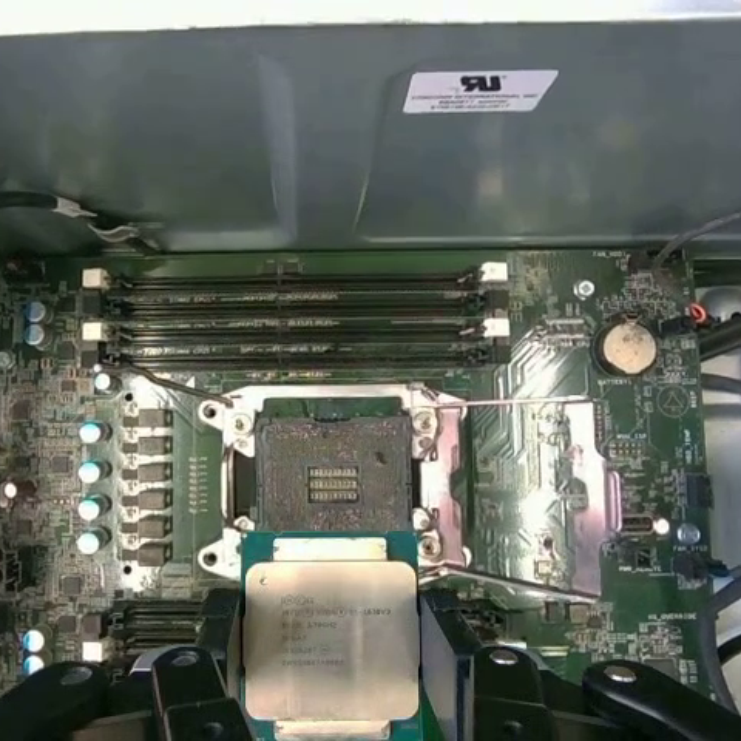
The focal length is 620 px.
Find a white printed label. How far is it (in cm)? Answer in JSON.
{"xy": [513, 91], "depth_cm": 13.2}
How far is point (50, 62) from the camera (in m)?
0.110
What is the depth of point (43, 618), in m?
0.233
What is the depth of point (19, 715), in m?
0.094
